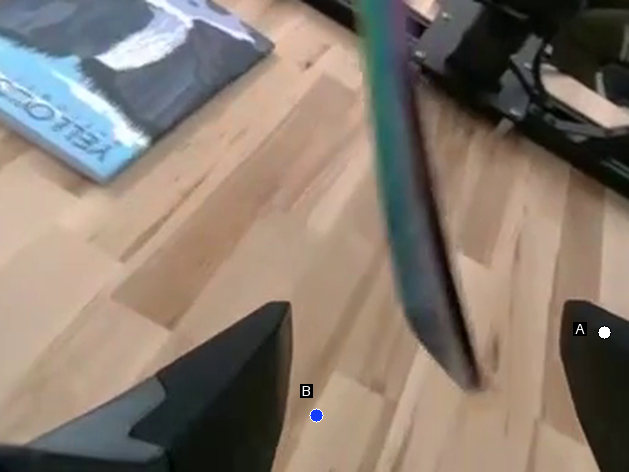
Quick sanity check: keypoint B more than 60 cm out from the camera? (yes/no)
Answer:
No
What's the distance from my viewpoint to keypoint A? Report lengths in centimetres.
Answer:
8.6 cm
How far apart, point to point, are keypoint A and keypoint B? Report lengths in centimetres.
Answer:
25.8 cm
